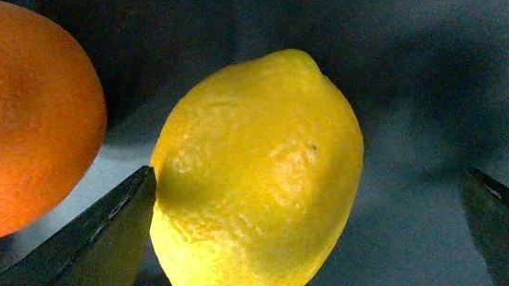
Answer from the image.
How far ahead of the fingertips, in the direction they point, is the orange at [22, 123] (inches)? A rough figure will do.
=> approx. 1 inch
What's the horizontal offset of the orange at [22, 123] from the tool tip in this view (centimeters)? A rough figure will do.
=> 9 centimeters to the left
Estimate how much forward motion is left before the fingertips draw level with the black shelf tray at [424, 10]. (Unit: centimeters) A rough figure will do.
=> approx. 5 centimeters
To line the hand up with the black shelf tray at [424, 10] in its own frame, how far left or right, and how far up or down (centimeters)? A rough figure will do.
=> 4 centimeters to the right, 3 centimeters up
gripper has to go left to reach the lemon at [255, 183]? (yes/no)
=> yes
